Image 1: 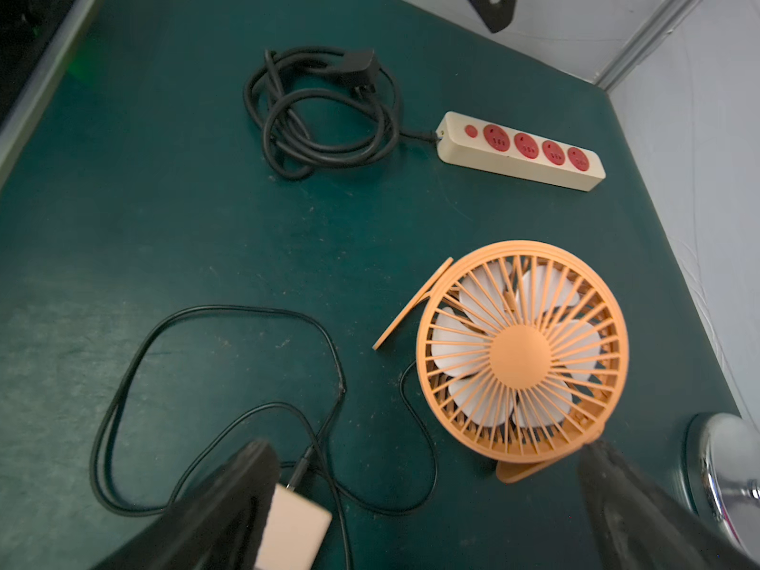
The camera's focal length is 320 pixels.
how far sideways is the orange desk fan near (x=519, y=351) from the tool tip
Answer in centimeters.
Right 5.8 cm.

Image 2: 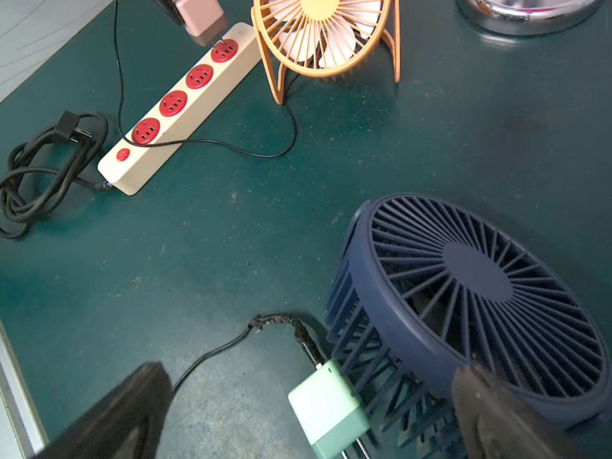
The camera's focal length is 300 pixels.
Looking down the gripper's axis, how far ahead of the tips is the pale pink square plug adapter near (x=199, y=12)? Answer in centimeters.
Around 29.4 cm.

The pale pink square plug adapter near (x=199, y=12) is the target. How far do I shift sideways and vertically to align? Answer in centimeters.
Left 10.9 cm; up 11.9 cm.

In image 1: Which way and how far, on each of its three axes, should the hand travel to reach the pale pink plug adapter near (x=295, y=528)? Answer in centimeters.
Left 7.2 cm; down 11.1 cm; forward 4.0 cm.

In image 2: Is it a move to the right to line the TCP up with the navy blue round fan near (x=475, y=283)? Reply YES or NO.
YES.

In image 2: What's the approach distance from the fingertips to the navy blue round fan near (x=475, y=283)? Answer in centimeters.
Around 6.7 cm.

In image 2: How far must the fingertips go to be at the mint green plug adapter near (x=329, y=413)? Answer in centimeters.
Around 13.4 cm.

